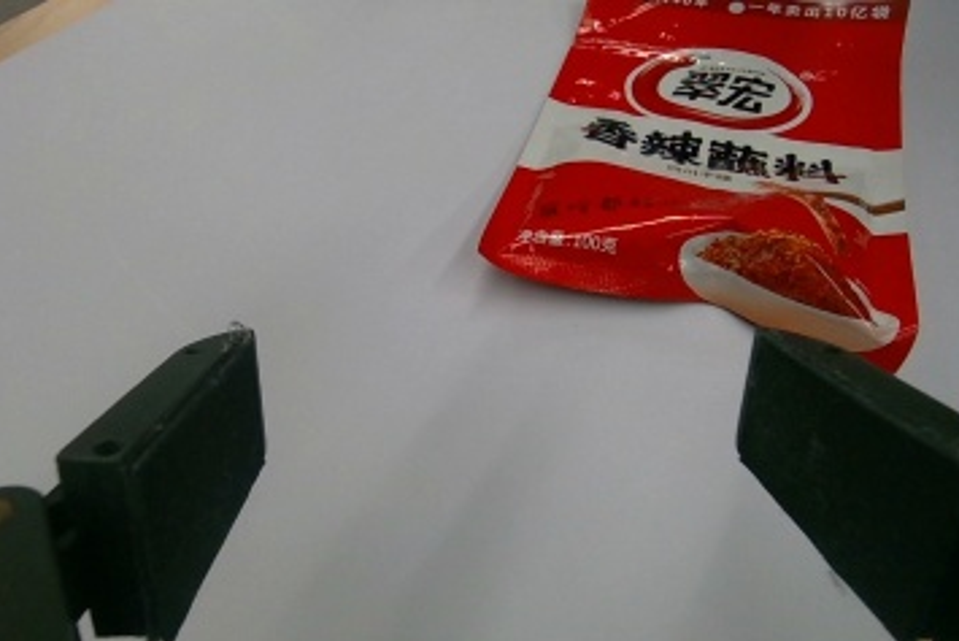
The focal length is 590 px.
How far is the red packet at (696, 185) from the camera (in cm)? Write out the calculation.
Real size ≈ 16.0 cm
Edges: (509, 185), (900, 185)
Size in pixels = 900 − 509 = 391 px
Distance = focal length × real size ÷ size in pixels = 590 × 16.0 ÷ 391 = 24.1 cm
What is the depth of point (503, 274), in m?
0.236
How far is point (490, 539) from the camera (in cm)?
17.9
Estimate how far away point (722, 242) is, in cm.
20.9
